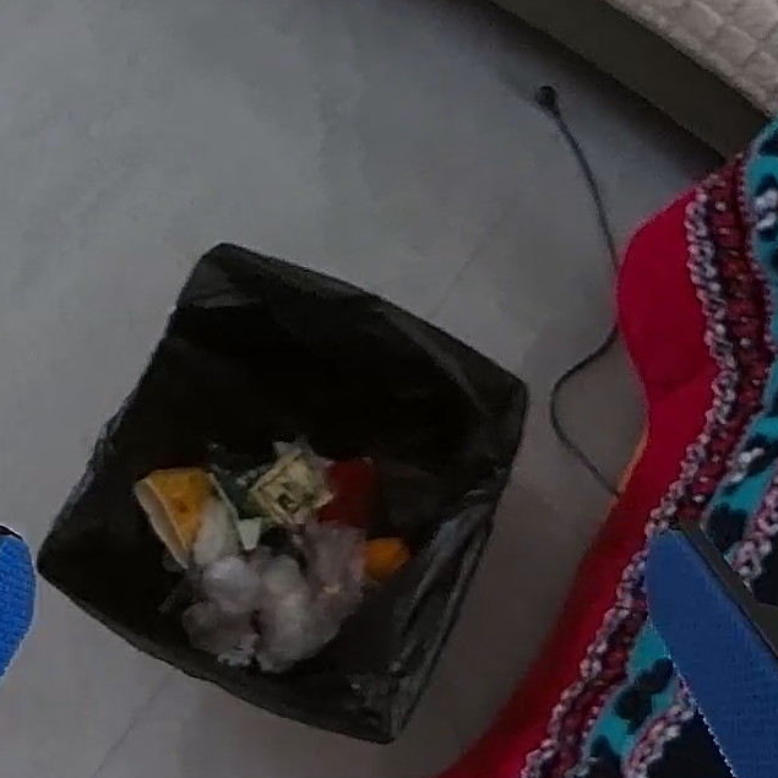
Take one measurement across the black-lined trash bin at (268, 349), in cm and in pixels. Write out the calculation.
True size ~ 32.6 cm
Opposite edges: (123, 405), (472, 579)
Size in pixels = sqrt((472 - 123)**2 + (579 - 405)**2) = 390 px
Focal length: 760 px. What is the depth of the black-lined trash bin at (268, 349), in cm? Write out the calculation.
Depth = focal length * true size / size in pixels = 760 * 32.6 / 390 = 63.5 cm
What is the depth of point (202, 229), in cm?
92.7
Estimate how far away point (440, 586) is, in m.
0.600
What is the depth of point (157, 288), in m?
0.892
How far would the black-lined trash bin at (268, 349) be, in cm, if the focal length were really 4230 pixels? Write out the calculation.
Depth = focal length * true size / size in pixels = 4230 * 32.6 / 390 = 353.6 cm
